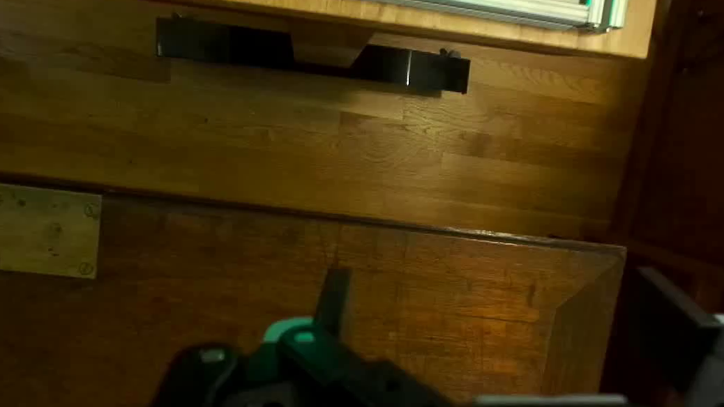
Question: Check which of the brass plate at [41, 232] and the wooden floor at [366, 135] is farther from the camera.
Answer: the wooden floor

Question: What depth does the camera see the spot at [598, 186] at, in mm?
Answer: approx. 1292 millimetres

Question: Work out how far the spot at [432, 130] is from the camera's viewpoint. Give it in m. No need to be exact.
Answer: approx. 1.22 metres

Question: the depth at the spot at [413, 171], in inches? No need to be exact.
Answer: approx. 48 inches

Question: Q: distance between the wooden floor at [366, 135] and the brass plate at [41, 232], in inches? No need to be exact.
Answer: approx. 34 inches

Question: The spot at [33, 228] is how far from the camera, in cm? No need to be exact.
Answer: approx. 40 centimetres

